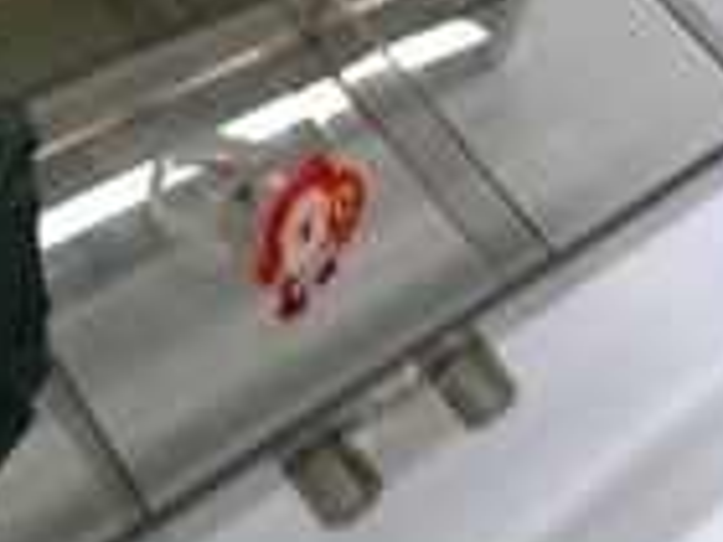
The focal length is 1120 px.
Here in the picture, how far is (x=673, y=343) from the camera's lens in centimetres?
26.7

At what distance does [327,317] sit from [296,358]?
0.041 feet

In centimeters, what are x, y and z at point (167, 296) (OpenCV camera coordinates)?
(-4.3, 0.5, 25.3)

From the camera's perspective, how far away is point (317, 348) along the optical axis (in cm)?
25.3

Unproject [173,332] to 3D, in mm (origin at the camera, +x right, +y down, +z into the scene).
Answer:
(-41, 13, 249)

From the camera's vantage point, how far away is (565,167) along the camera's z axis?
28.7 cm

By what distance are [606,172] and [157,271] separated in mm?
117

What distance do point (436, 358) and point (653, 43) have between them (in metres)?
0.188

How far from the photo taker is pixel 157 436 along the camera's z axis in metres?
0.237

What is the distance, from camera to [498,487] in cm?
24.3

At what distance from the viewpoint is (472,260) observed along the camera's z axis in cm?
26.9

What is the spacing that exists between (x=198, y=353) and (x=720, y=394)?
12.0 cm

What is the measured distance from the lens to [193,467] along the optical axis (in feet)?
0.773

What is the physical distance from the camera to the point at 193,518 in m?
0.144

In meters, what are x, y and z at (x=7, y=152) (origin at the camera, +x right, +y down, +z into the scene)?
(-0.029, -0.010, 0.093)

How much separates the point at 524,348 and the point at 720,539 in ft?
0.192

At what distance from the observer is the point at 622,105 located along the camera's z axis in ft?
0.986
